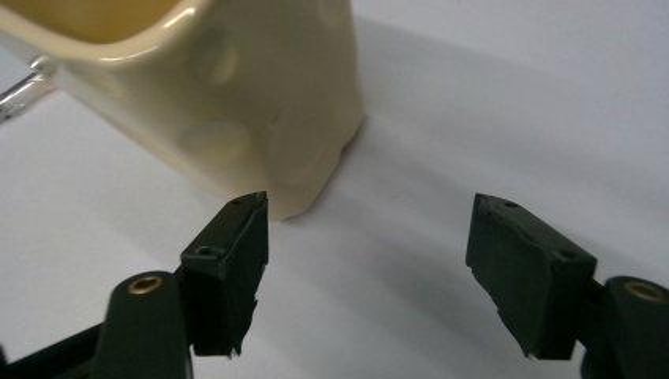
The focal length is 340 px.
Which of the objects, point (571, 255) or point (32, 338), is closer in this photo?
point (571, 255)

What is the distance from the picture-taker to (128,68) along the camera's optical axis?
6.5cm

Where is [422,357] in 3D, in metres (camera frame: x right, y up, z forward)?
(0.032, -0.062, 0.126)

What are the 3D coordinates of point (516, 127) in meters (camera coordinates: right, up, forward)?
(0.082, 0.028, 0.154)

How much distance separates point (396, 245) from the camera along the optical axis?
14.3cm

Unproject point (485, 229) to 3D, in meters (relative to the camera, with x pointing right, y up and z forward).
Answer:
(0.038, -0.010, 0.087)

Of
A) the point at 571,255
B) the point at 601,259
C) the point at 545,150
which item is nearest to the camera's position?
the point at 571,255

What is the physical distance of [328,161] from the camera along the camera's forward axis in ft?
0.497

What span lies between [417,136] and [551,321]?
107mm

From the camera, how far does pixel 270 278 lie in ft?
0.485

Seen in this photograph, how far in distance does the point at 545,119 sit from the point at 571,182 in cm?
3.1

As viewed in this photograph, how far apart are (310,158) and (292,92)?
1.38 inches

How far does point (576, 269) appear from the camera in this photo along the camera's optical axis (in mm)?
63

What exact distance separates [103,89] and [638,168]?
18.3 cm

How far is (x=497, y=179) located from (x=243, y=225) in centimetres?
11.4

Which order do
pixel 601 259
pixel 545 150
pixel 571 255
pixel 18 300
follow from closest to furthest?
1. pixel 571 255
2. pixel 601 259
3. pixel 545 150
4. pixel 18 300

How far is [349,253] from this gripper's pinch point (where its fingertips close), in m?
0.039

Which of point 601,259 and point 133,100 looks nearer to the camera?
point 133,100

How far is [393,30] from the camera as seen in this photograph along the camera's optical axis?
18.8cm

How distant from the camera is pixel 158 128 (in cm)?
8.3

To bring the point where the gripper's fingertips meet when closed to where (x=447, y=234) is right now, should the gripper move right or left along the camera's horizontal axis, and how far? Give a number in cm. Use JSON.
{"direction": "right", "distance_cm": 3.8}

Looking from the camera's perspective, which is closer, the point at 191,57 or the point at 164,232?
the point at 191,57

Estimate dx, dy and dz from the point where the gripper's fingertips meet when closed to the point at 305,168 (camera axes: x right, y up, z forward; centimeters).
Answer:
(-2.0, 1.5, 2.1)

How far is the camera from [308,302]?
0.141 metres

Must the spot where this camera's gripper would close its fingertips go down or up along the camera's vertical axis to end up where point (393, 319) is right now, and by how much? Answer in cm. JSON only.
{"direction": "down", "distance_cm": 4.4}

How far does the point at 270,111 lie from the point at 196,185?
9.4 centimetres

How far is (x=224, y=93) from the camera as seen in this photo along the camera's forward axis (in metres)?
0.081
